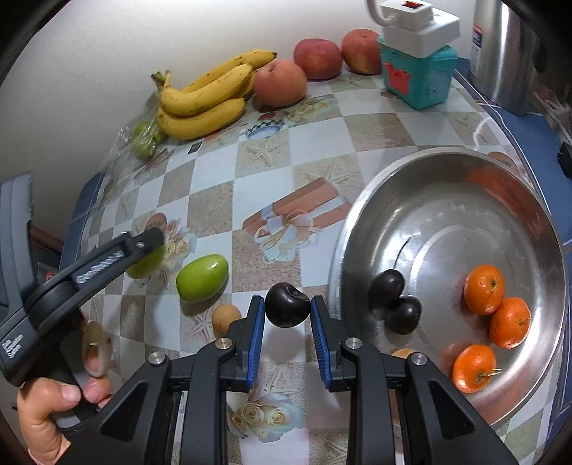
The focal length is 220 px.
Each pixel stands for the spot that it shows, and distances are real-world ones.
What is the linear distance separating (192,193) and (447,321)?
0.984 ft

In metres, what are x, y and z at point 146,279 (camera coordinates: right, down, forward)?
(-0.178, 0.043, 0.241)

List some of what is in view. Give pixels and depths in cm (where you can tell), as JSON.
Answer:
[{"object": "dark plum", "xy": [287, 304], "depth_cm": 11.3}, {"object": "white plug", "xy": [420, 31]}, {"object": "steel kettle", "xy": [504, 54]}, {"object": "small tan fruit", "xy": [226, 318]}, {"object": "steel bowl", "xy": [361, 222], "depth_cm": 14.9}]

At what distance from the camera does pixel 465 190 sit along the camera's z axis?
0.145m

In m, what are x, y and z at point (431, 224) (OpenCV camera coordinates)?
(0.124, -0.019, 0.155)

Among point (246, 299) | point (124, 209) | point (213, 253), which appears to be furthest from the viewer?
point (124, 209)

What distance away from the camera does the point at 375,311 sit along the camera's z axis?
148 mm

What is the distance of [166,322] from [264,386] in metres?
0.132

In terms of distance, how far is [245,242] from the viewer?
0.676 feet

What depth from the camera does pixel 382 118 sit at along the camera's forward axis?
0.666 ft

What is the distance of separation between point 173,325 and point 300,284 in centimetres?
14.7

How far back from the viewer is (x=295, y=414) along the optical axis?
141mm

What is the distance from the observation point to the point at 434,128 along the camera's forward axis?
7.04 inches

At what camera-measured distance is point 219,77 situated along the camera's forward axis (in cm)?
25.1

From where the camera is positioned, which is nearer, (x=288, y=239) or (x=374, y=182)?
(x=374, y=182)

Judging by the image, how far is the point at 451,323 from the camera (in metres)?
0.127

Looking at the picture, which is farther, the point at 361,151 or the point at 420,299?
the point at 361,151

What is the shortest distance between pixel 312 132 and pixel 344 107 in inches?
2.33
